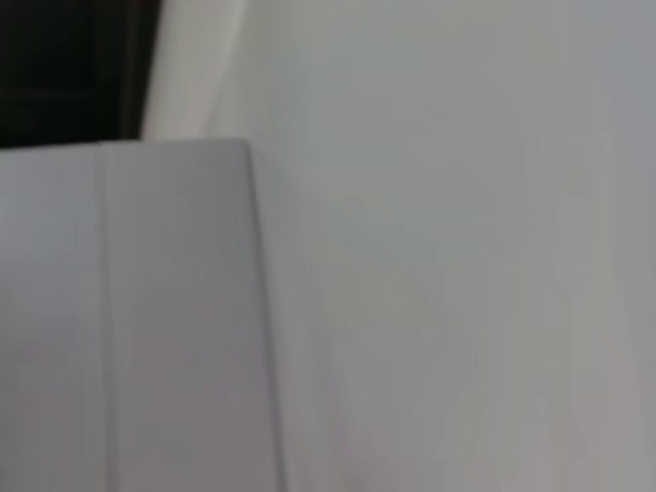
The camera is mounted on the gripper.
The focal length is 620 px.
pixel <550, 220> distance from viewpoint - 0.287 metres.
measured depth of pixel <226, 152> - 0.693 metres.
pixel <92, 277> → pixel <590, 256> length - 0.501 metres.
pixel <216, 337> camera range - 0.641 metres.
pixel <626, 195> depth estimate - 0.249 metres.
